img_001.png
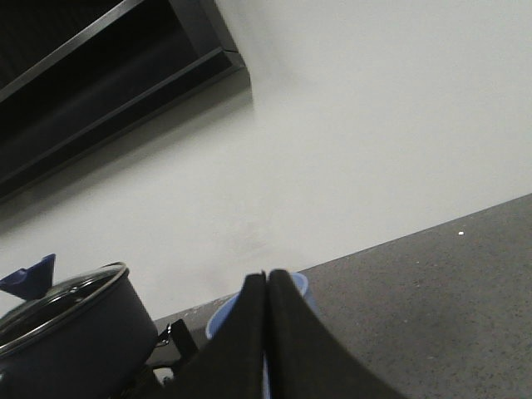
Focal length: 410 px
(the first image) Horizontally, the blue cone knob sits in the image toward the left.
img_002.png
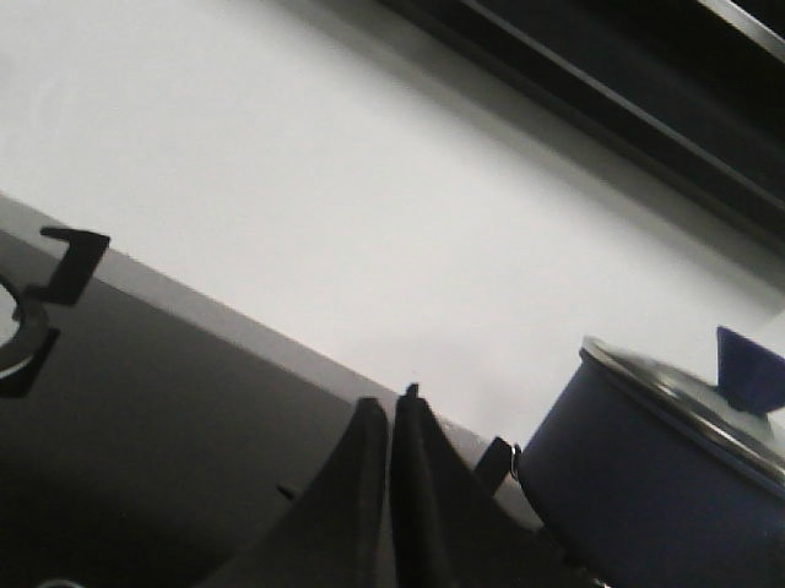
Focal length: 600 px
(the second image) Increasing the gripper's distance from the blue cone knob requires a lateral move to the left.
